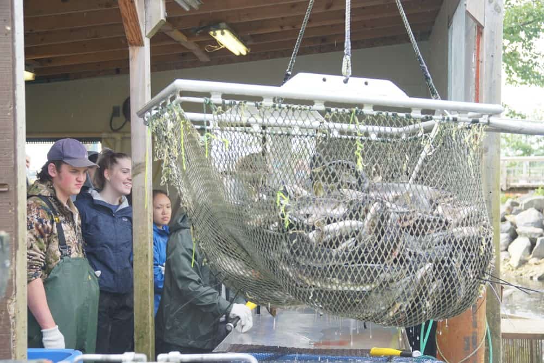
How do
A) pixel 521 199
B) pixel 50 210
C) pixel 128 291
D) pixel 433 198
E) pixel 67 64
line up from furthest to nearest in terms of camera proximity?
pixel 521 199, pixel 67 64, pixel 128 291, pixel 50 210, pixel 433 198

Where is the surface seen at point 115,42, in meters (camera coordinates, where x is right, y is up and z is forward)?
(-1.75, 1.55, 7.18)

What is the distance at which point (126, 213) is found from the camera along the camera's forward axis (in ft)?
13.1

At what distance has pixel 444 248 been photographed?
2.16m

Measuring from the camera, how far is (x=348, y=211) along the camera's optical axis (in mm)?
2143

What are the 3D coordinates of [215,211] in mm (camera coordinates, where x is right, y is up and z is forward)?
(-206, -109, 2359)

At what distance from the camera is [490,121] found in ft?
7.61

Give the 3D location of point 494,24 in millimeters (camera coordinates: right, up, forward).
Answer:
(1396, 986, 4047)

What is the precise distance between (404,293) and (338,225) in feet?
1.09

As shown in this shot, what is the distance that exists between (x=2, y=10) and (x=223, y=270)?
49.9 inches

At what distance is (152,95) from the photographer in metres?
8.95

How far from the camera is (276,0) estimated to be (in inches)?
245

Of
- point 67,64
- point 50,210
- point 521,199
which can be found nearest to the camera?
point 50,210

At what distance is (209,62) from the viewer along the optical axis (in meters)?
8.61

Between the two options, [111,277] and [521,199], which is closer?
[111,277]

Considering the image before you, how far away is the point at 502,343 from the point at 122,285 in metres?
2.86

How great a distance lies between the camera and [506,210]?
1611 cm

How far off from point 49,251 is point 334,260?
170 cm

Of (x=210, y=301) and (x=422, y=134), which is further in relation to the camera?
(x=210, y=301)

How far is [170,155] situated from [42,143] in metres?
7.40

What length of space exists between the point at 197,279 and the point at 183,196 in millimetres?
1263

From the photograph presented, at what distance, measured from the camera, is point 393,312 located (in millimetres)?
2221
